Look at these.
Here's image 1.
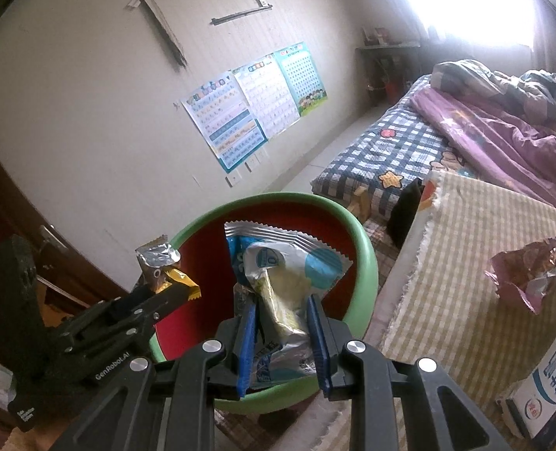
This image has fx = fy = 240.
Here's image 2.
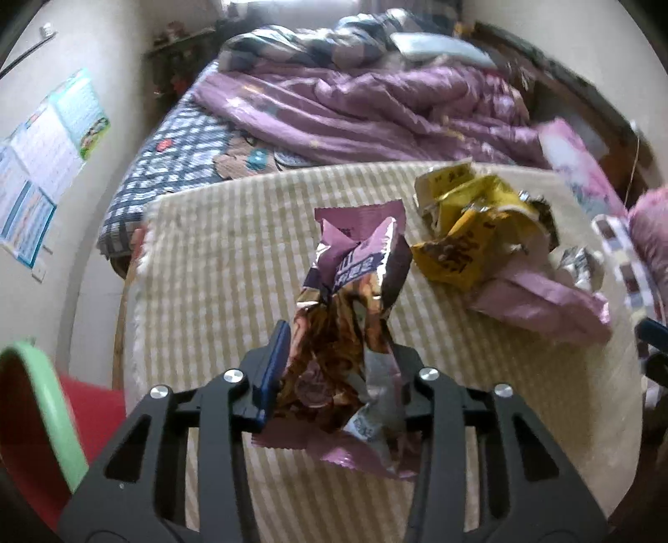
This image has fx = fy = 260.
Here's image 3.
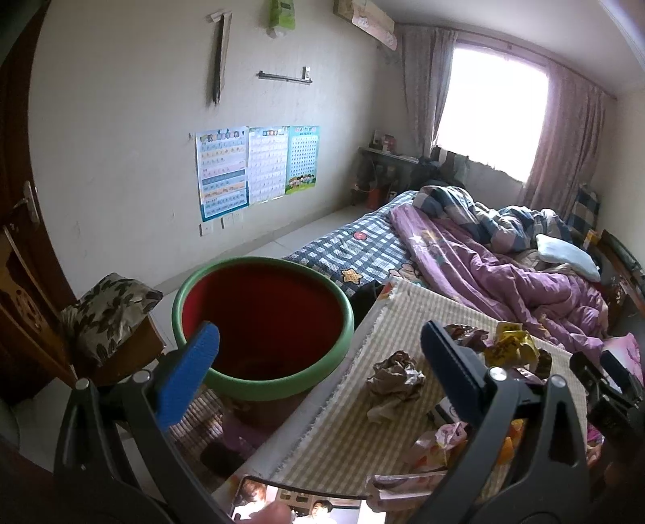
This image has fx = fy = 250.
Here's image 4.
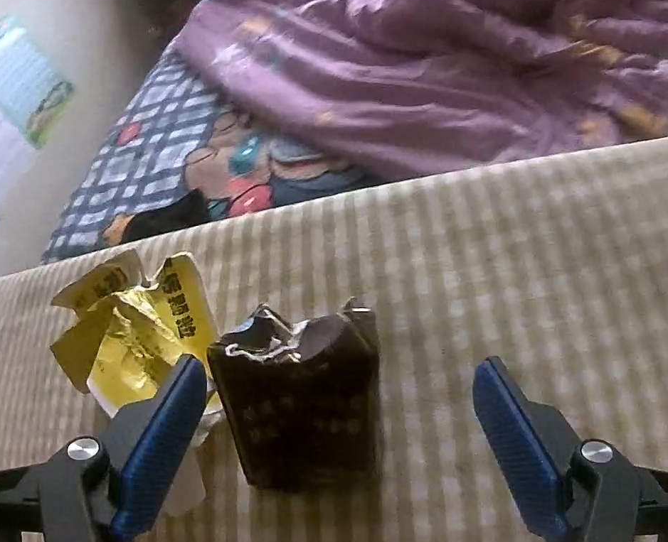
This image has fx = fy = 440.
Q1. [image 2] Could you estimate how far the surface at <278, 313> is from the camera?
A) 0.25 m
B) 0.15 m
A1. B) 0.15 m

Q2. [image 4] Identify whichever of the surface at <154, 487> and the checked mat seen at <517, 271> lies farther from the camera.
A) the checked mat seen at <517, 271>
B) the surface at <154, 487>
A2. A) the checked mat seen at <517, 271>

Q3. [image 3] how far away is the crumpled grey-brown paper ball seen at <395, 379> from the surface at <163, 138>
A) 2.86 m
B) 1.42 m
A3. B) 1.42 m

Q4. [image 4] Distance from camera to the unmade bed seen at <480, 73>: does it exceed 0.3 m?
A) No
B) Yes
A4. B) Yes

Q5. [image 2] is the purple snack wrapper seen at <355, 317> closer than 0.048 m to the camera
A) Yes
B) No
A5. B) No

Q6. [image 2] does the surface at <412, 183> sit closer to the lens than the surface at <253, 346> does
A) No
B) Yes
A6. A) No

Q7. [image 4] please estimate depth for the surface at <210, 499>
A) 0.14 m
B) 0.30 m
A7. A) 0.14 m

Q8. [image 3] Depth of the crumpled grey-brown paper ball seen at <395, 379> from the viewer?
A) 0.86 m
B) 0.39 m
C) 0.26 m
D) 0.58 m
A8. C) 0.26 m

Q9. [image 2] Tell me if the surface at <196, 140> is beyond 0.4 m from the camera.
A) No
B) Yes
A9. B) Yes

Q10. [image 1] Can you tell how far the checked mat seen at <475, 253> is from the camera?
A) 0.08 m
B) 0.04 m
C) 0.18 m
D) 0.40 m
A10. C) 0.18 m

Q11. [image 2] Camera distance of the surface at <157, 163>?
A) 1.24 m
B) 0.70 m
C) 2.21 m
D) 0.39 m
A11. B) 0.70 m

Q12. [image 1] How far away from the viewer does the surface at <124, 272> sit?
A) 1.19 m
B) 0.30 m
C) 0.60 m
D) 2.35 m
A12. A) 1.19 m

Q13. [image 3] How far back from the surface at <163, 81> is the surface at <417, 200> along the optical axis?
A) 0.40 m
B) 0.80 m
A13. B) 0.80 m

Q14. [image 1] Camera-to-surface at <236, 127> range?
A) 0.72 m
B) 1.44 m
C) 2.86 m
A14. B) 1.44 m

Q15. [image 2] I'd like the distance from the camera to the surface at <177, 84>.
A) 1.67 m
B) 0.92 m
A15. A) 1.67 m

